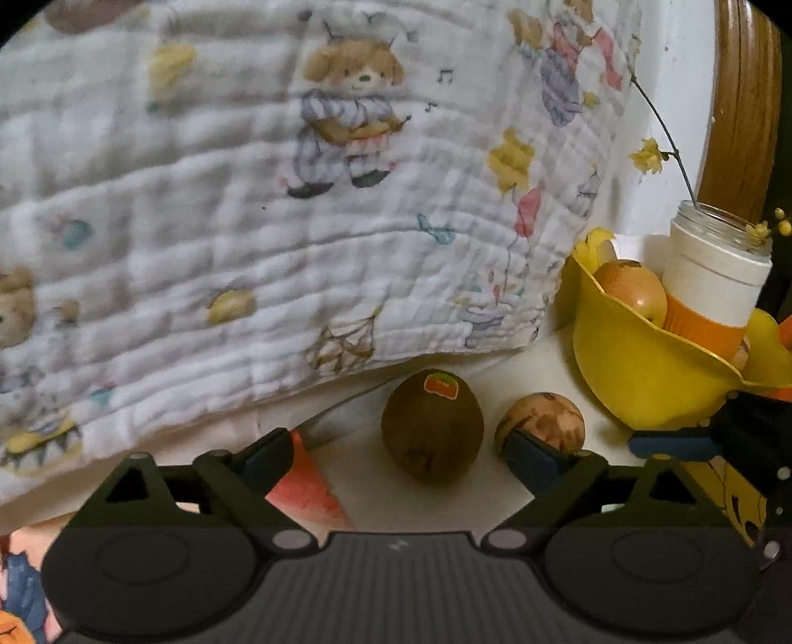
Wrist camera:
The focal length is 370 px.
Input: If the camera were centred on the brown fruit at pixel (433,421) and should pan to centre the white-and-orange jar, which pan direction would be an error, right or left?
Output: left
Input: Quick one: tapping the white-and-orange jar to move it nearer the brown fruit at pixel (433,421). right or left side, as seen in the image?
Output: right
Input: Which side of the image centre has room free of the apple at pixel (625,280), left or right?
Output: left
